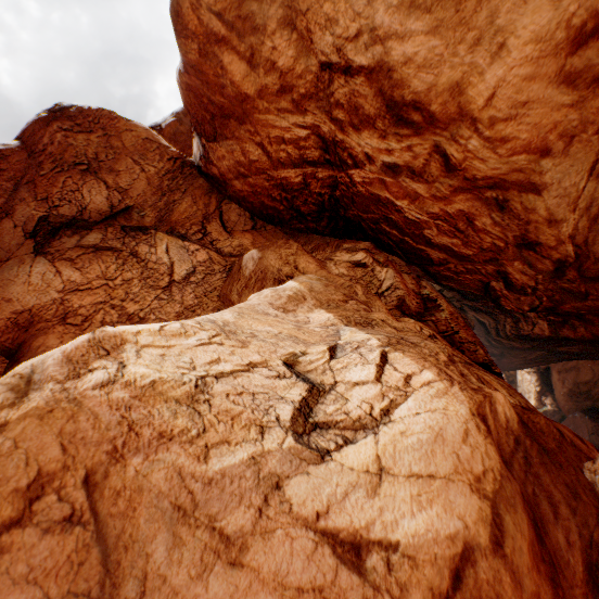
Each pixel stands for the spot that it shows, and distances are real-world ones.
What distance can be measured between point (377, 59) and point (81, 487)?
12129 millimetres

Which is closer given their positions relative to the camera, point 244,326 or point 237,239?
point 244,326

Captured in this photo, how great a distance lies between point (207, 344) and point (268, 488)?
3.23 metres

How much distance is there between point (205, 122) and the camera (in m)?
16.4

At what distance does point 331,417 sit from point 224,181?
16415mm

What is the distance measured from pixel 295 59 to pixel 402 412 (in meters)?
11.9

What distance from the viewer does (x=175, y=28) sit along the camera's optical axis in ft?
40.4

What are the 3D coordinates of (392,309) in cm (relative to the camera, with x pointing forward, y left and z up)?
(1376, -373, -44)

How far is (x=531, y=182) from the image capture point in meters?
10.7

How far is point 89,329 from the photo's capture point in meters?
13.7

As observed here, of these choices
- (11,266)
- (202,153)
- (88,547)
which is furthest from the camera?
(202,153)

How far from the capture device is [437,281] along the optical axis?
1715cm

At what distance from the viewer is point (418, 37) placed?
947 cm

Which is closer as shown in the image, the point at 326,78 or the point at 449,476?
the point at 449,476

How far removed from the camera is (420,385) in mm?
5970

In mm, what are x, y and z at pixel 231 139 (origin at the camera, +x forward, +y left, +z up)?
(16211, 3067, 7267)

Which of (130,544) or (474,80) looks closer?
(130,544)

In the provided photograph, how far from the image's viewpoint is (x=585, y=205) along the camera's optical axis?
10348mm

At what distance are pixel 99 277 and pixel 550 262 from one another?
1706 cm

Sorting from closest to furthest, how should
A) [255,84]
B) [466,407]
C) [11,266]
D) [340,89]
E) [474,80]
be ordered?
[466,407], [474,80], [340,89], [255,84], [11,266]

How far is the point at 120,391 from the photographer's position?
517cm

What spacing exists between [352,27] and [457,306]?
1332 centimetres

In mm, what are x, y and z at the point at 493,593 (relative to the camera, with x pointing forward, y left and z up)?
(4197, -2453, -3718)
